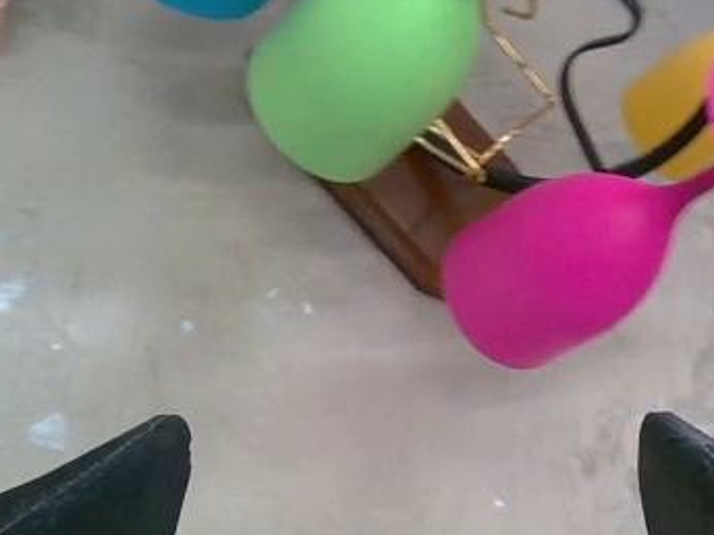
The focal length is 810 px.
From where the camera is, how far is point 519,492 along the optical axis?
48.9cm

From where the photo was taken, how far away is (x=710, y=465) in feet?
0.348

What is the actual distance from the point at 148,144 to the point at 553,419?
0.994ft

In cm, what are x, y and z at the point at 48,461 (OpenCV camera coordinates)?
(-14.1, 9.0, 38.6)

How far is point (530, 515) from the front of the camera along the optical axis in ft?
1.596

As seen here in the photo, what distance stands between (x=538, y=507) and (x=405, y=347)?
13.1 centimetres

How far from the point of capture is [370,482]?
45.0cm

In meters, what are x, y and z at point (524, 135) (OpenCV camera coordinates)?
(0.129, -0.101, 0.615)

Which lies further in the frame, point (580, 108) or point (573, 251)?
point (580, 108)

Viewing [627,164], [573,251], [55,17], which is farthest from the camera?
[55,17]

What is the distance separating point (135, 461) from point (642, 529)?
47.8 centimetres

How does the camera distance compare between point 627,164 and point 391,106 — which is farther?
point 627,164

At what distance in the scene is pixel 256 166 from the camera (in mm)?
498

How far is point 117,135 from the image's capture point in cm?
46.5

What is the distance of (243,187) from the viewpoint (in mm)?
489

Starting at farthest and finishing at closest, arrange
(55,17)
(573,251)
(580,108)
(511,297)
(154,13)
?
1. (580,108)
2. (154,13)
3. (55,17)
4. (511,297)
5. (573,251)

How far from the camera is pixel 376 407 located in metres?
0.470

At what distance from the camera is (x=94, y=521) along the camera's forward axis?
11.1cm

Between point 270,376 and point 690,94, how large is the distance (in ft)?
0.987

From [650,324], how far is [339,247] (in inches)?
10.28

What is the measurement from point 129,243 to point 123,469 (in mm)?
338

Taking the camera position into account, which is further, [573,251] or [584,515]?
[584,515]

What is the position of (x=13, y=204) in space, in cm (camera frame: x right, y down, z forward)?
(-17.0, -3.1, 42.6)
